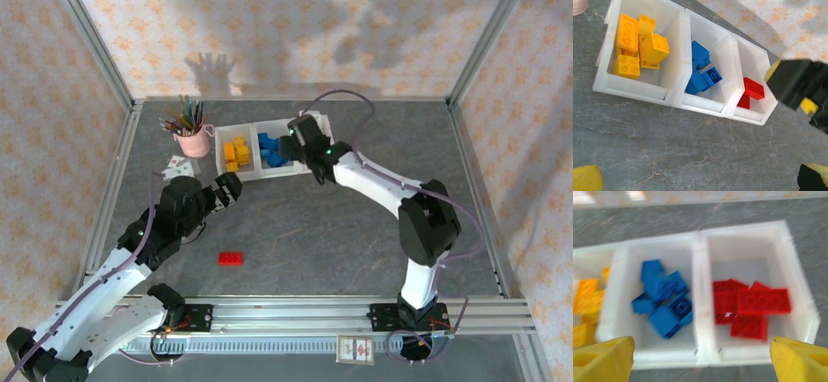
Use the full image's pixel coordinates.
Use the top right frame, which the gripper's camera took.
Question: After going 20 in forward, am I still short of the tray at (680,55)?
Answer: no

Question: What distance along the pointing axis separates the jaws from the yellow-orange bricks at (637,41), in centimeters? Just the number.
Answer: 27.1

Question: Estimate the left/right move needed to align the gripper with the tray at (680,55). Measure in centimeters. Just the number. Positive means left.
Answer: +3.0

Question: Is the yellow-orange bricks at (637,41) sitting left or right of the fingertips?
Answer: left

